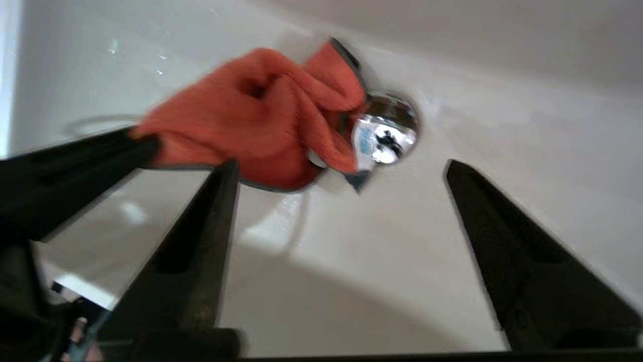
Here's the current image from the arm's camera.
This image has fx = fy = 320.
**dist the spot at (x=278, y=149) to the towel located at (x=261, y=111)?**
~0.027 m

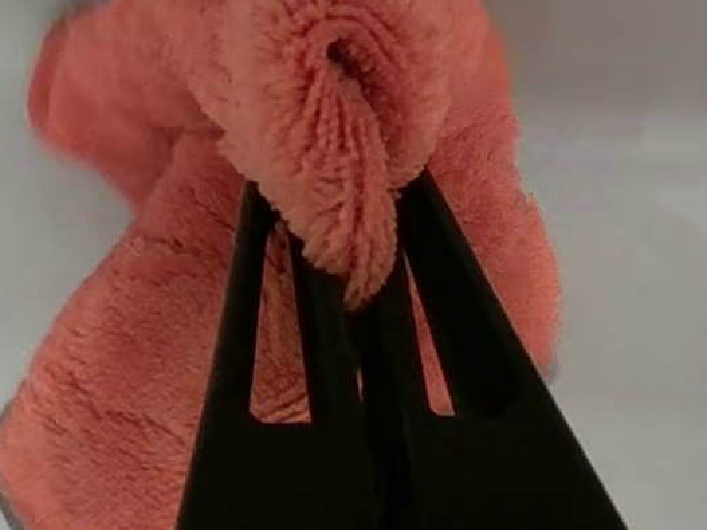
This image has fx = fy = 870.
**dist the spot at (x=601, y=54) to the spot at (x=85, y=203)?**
~0.122 m

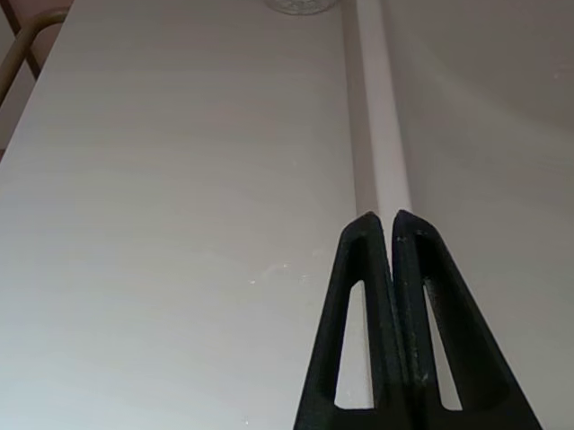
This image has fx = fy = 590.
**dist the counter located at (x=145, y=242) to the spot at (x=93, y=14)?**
~0.254 m

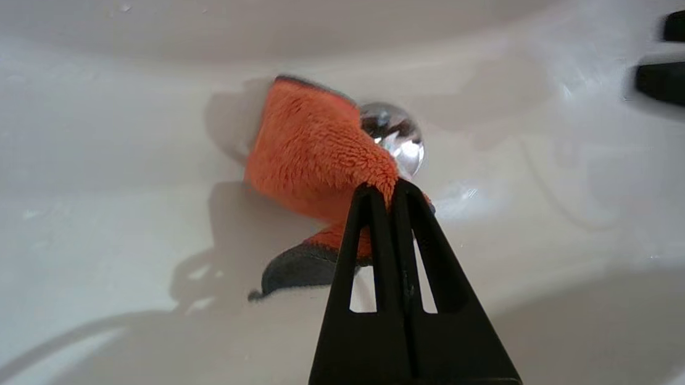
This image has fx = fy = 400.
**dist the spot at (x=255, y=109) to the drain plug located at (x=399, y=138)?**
~0.115 m

